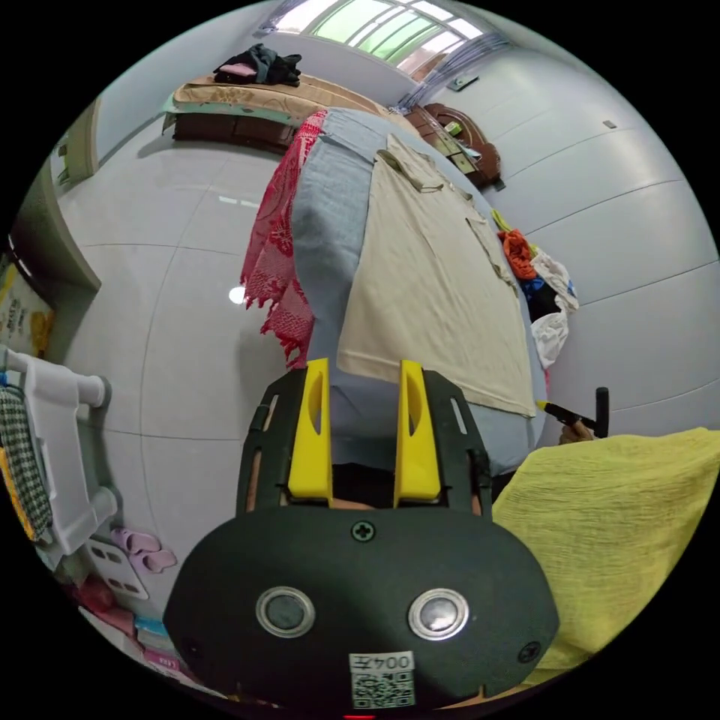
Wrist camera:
The point at (x=402, y=316) farther than the point at (x=308, y=466) by? Answer in inches.
=> About 7.4 in.
How far off is the point at (x=225, y=533) from whoever took this picture? Answer in inches.
=> It's about 1.6 in away.
what is distance of the point at (x=216, y=368) to the camera
Answer in inches.
=> I'd estimate 33.3 in.
What's the depth to the point at (x=266, y=491)? Answer in inches.
=> 2.3 in from the camera.
The point at (x=450, y=275) — depth? Answer in inches.
=> It's 14.2 in away.
What distance separates the point at (x=450, y=275) from the point at (x=402, y=316)? Answer in inches.
=> Looks like 7.6 in.
